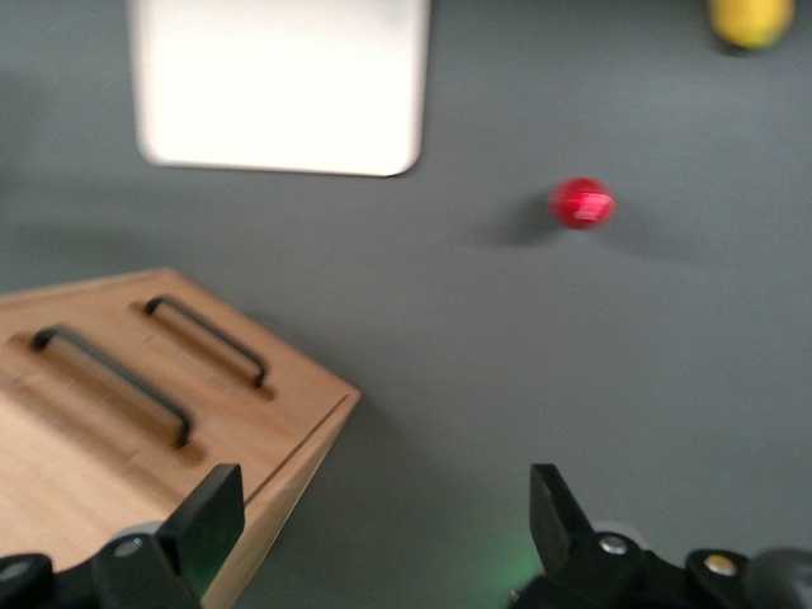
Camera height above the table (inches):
24.7
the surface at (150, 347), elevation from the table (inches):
7.0
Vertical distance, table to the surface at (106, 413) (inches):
11.5
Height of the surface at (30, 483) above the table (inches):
14.3
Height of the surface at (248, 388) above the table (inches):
5.5
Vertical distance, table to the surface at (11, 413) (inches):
13.5
